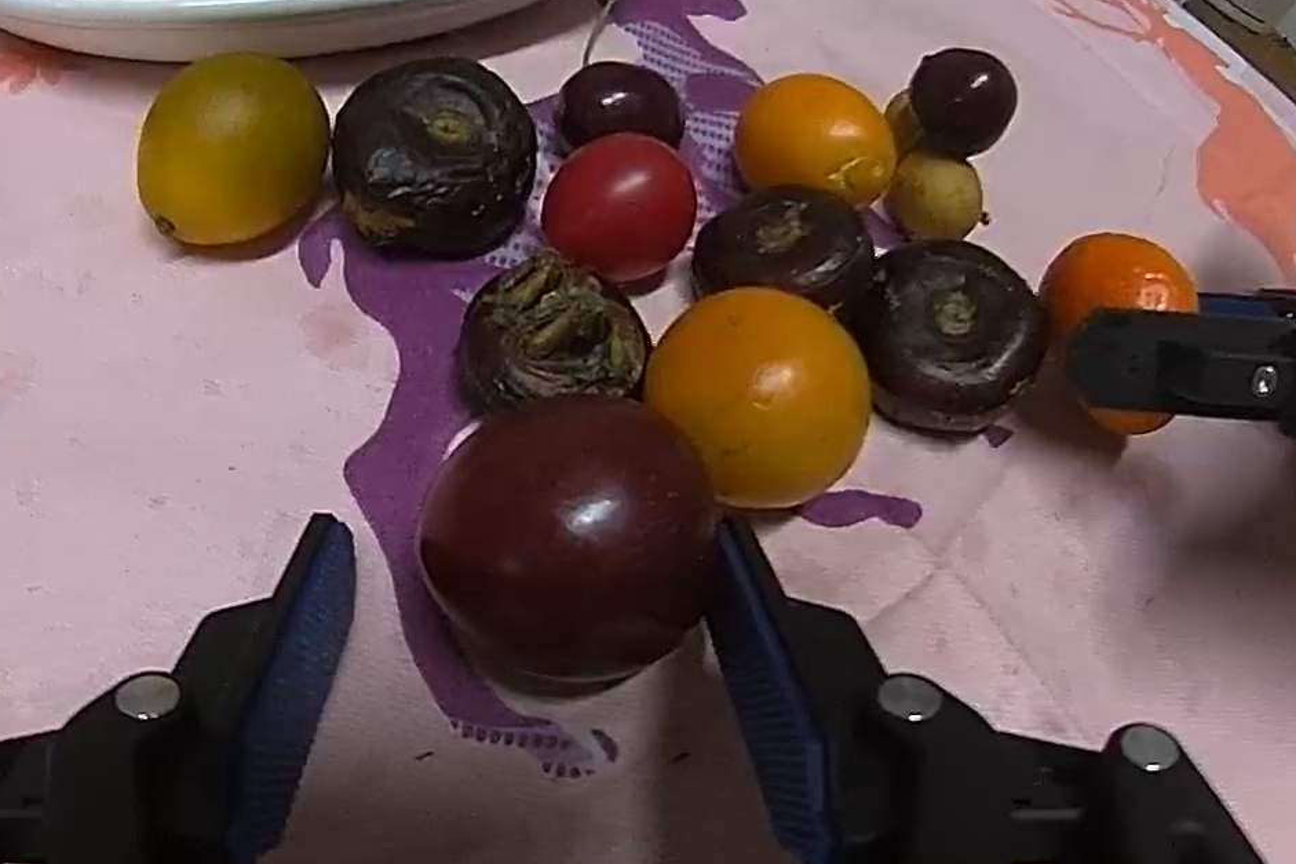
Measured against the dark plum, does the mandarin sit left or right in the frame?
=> right
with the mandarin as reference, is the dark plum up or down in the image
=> down
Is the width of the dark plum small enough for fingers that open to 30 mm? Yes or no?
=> no
